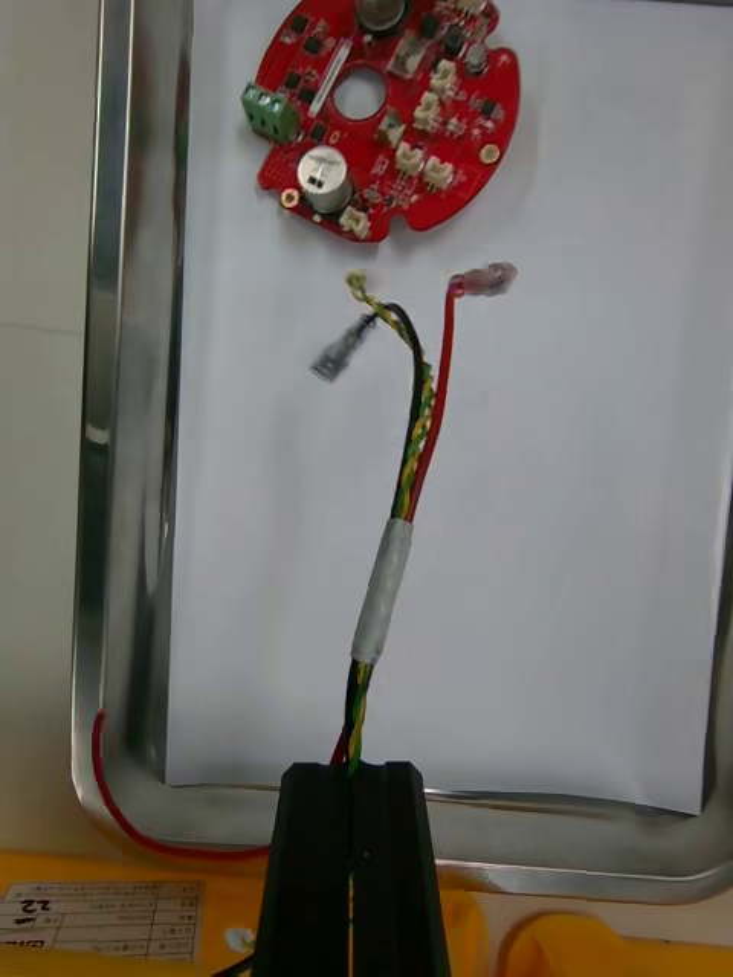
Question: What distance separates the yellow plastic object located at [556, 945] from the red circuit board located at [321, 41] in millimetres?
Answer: It's about 358 mm.

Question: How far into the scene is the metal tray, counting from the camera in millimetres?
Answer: Maybe 226 mm.

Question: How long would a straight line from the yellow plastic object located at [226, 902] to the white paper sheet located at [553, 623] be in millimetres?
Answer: Approximately 168 mm.

